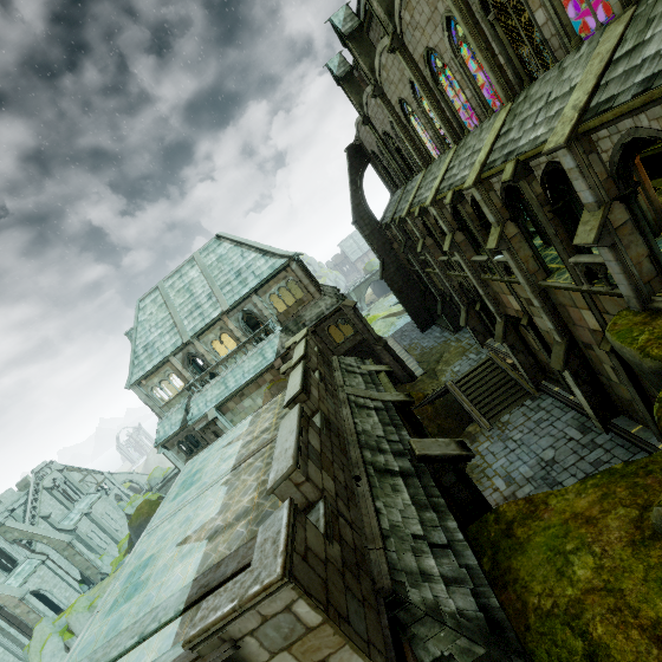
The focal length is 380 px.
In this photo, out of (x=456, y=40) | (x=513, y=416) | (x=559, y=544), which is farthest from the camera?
(x=513, y=416)

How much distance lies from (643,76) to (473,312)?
22.0 m

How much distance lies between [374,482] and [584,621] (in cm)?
418

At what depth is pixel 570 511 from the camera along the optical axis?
6.01 m

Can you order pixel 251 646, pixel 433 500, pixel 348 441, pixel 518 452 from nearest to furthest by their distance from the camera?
pixel 251 646, pixel 433 500, pixel 348 441, pixel 518 452

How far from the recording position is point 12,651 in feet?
112

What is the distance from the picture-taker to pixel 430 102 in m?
21.4

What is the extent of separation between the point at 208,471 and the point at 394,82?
81.9ft

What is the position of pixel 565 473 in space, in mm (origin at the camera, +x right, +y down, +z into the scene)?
(11696, 7146, 18381)

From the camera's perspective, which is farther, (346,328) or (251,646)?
(346,328)

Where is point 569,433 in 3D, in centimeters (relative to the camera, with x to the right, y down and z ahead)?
(1304, 565, 2030)

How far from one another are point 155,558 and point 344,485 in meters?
7.96

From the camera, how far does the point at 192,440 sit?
37.4 metres

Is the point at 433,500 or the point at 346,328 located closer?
the point at 433,500

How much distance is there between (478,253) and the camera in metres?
22.7

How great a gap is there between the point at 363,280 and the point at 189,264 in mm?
39798

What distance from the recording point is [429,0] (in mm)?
17037

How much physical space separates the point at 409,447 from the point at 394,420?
179 cm

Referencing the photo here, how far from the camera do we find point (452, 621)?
5.07m

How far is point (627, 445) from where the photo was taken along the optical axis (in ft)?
57.6

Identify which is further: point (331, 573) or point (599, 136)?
point (599, 136)

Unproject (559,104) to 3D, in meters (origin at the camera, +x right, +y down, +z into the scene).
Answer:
(6.93, -6.82, 11.73)

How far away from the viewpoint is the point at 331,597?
4.28 metres
